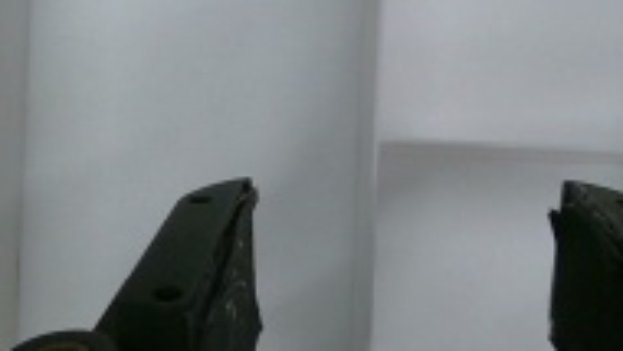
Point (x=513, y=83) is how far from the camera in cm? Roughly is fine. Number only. 16
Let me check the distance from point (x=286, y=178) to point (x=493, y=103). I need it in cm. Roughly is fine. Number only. 5
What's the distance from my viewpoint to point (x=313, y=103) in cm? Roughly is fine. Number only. 16
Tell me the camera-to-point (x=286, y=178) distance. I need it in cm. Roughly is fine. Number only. 16
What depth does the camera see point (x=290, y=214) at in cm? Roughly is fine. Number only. 16
